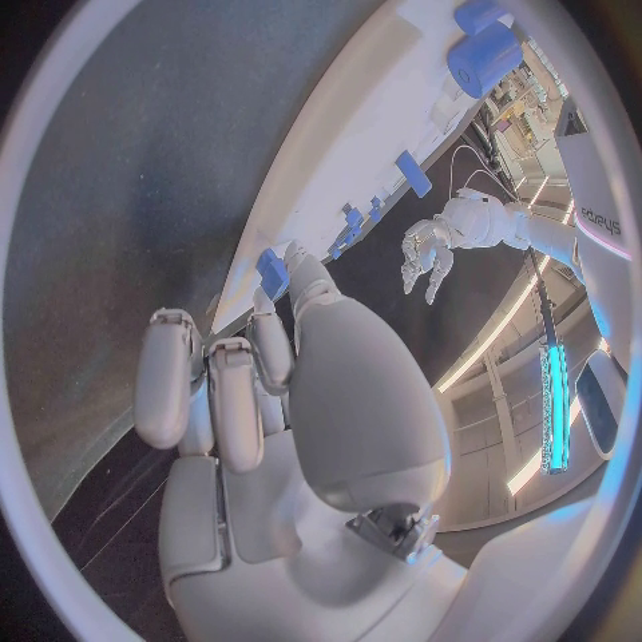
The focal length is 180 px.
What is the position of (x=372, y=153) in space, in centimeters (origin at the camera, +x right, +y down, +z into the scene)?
(3.4, -8.0, 8.7)

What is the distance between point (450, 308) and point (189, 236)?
1453 millimetres

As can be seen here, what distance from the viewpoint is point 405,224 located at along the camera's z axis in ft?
2.530

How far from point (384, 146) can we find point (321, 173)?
58 mm

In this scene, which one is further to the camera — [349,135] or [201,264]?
[201,264]

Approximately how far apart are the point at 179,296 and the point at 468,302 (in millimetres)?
1553

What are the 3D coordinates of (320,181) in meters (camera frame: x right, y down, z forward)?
(0.002, -0.053, 0.077)

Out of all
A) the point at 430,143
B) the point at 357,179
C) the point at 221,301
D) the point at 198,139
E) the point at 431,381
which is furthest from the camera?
the point at 431,381

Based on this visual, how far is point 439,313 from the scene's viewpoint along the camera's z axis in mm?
1114

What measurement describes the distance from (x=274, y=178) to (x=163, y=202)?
50 millimetres

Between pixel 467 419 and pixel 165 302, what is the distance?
10.785 ft

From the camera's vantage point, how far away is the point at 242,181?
0.066m

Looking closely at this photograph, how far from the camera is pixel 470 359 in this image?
192.0 cm

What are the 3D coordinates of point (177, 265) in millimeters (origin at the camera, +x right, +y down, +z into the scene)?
(-65, -20, 69)

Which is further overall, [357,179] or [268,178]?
[357,179]

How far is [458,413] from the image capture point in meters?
2.120

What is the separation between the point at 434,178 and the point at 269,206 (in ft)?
2.993

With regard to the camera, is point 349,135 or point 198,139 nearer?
point 198,139

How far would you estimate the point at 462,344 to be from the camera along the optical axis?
115.2 centimetres

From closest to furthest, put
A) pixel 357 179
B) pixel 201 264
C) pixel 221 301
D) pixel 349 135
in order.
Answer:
pixel 349 135 < pixel 201 264 < pixel 357 179 < pixel 221 301

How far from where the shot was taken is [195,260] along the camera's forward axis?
0.078 metres

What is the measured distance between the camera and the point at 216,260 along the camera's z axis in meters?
0.094

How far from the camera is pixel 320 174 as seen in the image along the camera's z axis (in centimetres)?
7.2
